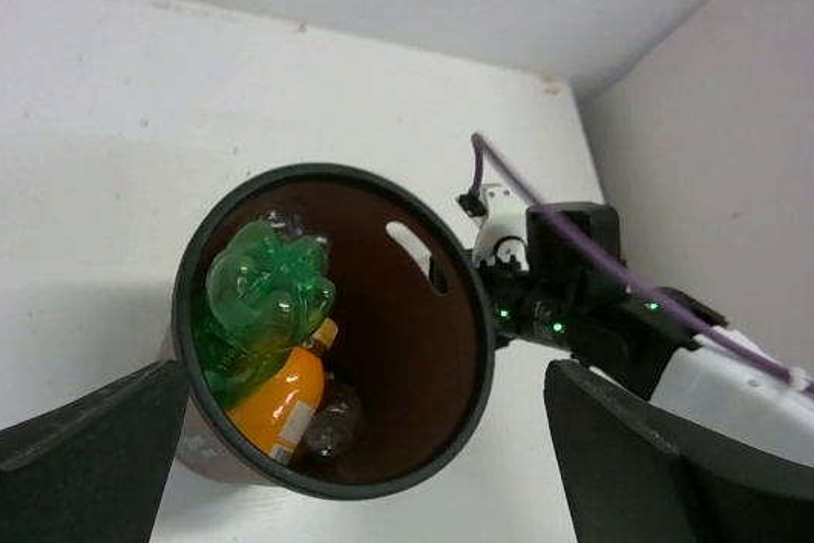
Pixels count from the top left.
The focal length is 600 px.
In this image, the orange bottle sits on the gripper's left.
